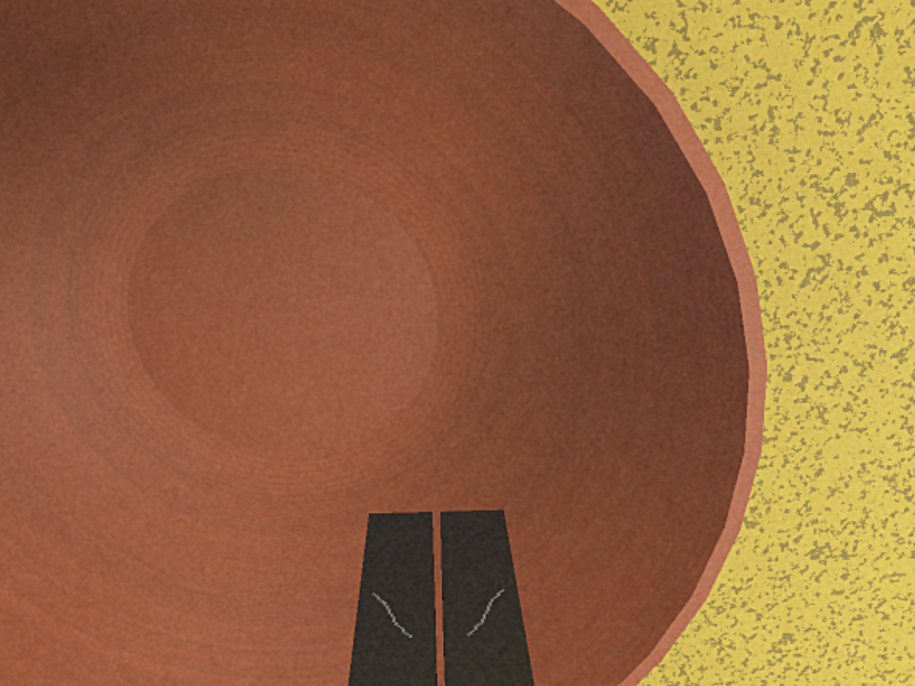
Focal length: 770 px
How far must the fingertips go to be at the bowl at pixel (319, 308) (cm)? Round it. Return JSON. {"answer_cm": 10}
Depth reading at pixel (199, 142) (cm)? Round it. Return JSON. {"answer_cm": 17}
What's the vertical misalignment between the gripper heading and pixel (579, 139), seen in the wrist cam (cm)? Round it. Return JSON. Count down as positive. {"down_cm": -5}
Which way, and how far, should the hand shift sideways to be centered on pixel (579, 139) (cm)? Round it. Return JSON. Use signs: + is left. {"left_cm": -3}
